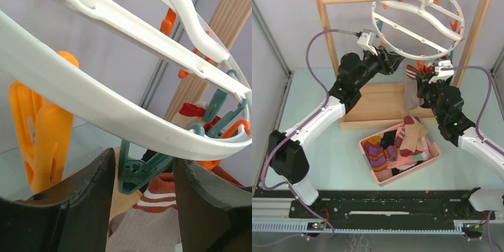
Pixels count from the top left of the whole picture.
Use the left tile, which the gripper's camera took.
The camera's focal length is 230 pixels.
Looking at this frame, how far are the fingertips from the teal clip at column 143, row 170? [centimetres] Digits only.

1.6

